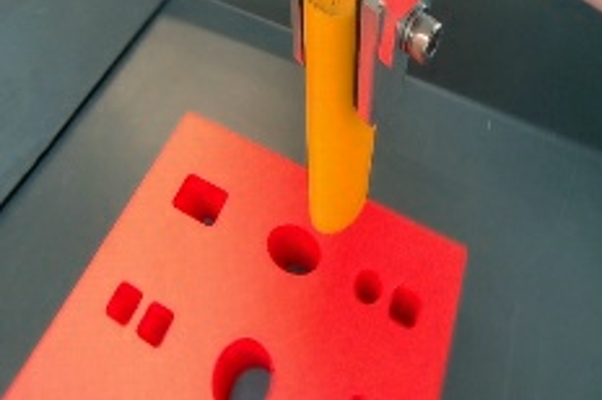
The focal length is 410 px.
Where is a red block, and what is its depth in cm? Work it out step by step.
Pixel: (216, 268)
Edge pixels: (68, 300), (457, 300)
Size in the image = 457 - 68 = 389 px
True size ≈ 25.0 cm
Distance = focal length × true size / size in the image = 410 × 25.0 / 389 = 26.3 cm
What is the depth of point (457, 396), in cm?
28.1
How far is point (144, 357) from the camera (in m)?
0.24
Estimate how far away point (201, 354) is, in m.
0.24
